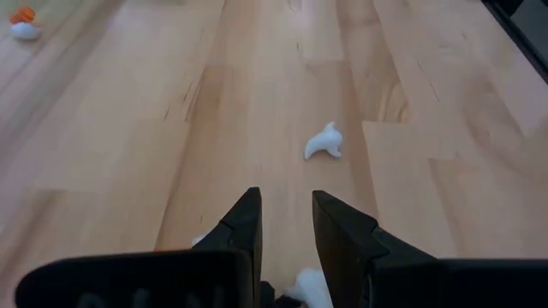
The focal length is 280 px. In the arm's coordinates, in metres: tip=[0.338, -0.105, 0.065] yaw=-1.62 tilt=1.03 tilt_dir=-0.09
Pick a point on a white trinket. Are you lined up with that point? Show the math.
White trinket: at (325, 142)
Where the gripper would land, going straight down: (284, 261)
Error right in the picture ≈ 0.030 m
Error up in the picture ≈ 0.084 m
Picture right, in the arm's axes = (cos(yaw), sin(yaw)) = (cos(-1.62), sin(-1.62)) = (-0.049, -0.999)
Picture up, in the arm's axes = (-sin(yaw), cos(yaw)) = (0.999, -0.049)
Move = error right × picture right + error up × picture up = 0.030 × (-0.049, -0.999) + 0.084 × (0.999, -0.049) = (0.082, -0.034) m
New position = tip + move = (0.338, -0.105) + (0.082, -0.034) = (0.420, -0.139) m
Distance to move = √(0.082² + (-0.034)²) = 0.089 m
Lined up (within 0.02 m)? 0.089 ≥ 0.02, so no
